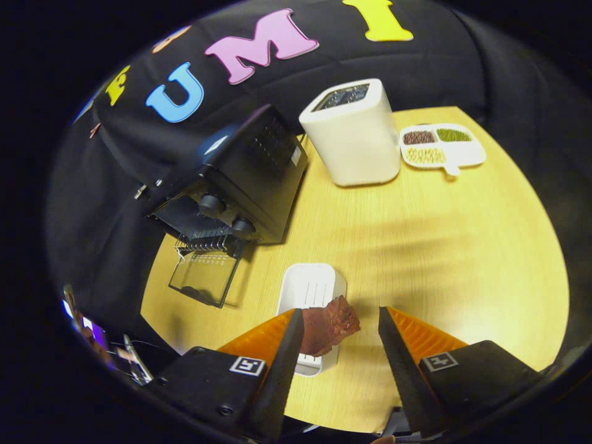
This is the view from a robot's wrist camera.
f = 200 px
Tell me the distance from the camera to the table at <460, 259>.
184 mm
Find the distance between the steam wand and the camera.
This image doesn't seem to have a steam wand in it.
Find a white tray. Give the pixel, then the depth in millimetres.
<310, 290>, 259 mm
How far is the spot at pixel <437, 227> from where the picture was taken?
226 mm
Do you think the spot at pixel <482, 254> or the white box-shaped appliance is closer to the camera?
the spot at pixel <482, 254>
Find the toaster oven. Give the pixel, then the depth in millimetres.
<245, 179>, 278 mm
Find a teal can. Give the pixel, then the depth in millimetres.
I can't find the teal can in this picture.
